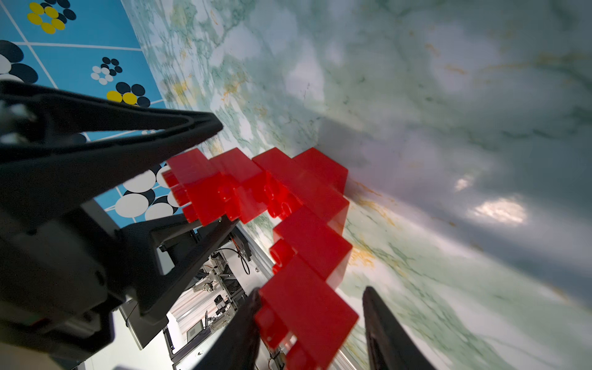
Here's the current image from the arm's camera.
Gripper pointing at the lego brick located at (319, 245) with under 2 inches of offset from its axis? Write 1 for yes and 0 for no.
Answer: 1
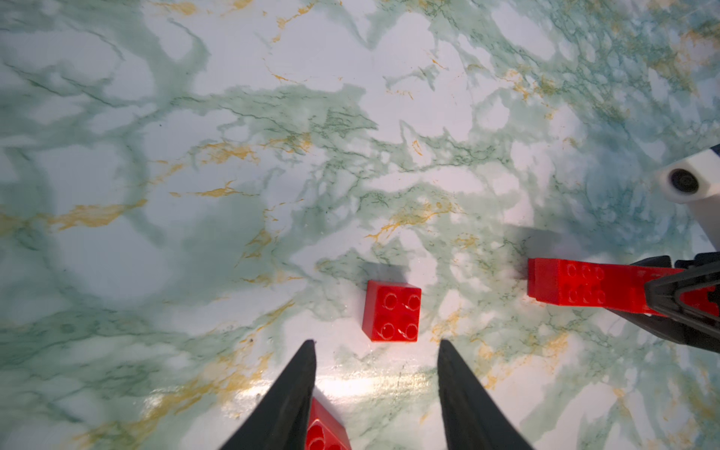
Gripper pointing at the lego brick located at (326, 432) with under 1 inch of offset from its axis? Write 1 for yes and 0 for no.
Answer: 0
